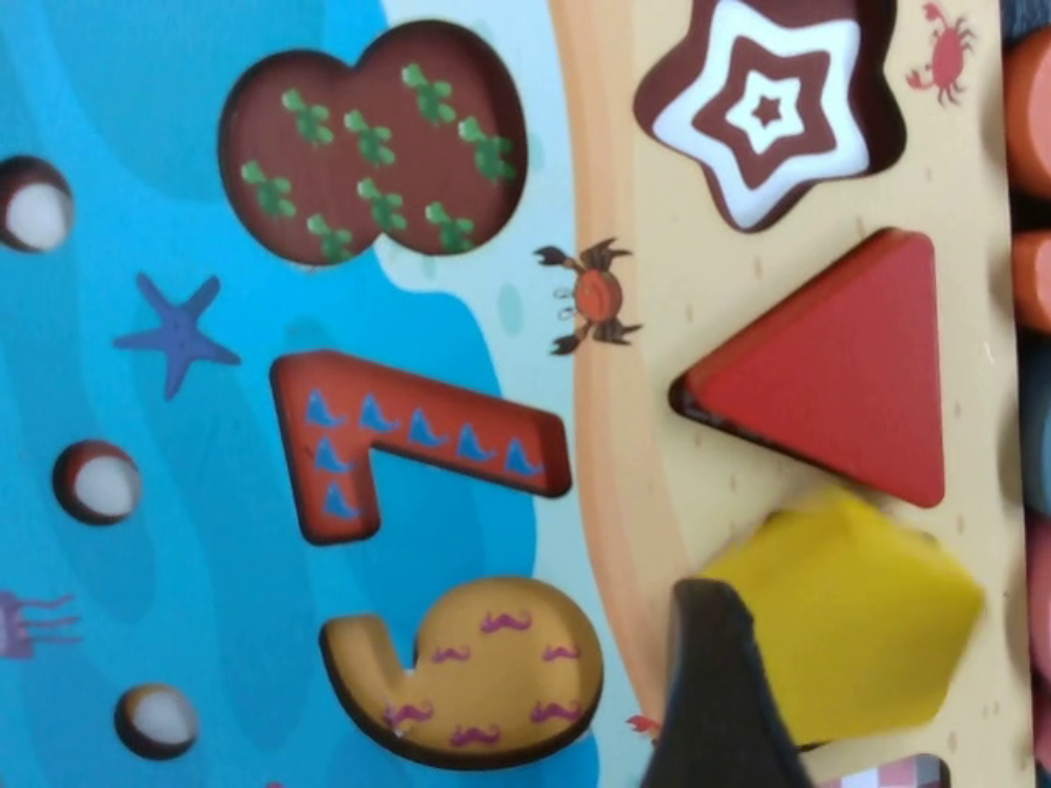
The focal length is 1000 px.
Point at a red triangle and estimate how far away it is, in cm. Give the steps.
Location: (846, 370)
Opposite edges: (801, 457), (890, 229)
Span in the image = sqrt((890 - 801)**2 + (457 - 229)**2) = 245 px
True span ~ 3.0 cm
Distance from the camera = focal length * true span / span in the image = 1000 * 3.0 / 245 = 12.2 cm
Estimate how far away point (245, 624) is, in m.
0.134
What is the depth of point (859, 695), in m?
0.129
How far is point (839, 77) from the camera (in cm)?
12.5
